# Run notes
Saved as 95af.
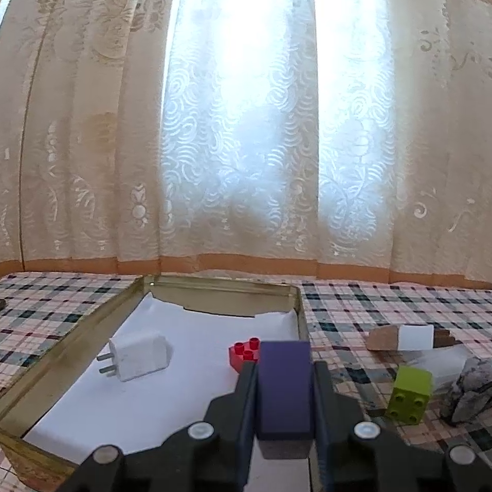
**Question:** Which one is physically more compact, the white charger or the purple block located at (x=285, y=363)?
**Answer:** The purple block.

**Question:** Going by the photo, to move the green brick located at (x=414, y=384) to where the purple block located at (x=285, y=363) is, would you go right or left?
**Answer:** Left.

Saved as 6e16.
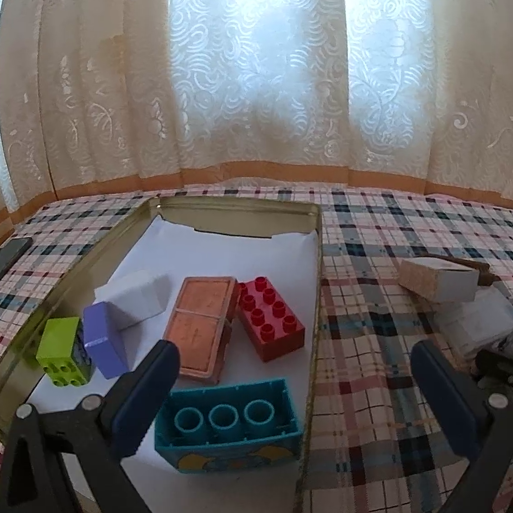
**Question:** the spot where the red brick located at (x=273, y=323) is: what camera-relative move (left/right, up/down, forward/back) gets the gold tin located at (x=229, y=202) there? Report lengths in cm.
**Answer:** Right by 5.5 cm; down by 10.6 cm; back by 10.8 cm.

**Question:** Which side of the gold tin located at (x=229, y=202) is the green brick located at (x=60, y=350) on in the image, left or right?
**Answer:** Left.

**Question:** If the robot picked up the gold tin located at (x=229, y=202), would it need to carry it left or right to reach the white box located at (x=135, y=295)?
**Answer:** Left.

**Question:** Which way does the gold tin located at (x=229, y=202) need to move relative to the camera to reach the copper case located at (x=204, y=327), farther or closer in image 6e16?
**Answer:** Closer.

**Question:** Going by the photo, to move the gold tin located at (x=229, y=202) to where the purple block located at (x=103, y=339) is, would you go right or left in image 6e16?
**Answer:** Left.

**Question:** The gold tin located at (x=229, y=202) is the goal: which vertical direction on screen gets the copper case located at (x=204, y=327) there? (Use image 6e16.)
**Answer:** Up.

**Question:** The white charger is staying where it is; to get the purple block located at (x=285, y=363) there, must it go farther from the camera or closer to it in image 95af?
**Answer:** Farther.

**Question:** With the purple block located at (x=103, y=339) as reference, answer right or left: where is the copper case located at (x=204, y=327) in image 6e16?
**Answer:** Right.

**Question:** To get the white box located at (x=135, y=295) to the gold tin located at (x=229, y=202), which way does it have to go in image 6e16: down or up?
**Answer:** Up.

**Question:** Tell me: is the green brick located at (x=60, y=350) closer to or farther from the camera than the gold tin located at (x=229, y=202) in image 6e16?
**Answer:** Closer.

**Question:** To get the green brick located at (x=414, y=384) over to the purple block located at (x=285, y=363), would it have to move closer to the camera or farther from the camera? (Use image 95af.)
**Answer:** Closer.

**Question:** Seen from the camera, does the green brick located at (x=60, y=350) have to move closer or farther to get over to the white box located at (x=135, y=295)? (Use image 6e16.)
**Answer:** Farther.

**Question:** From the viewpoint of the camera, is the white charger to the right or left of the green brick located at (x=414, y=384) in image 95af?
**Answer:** Left.

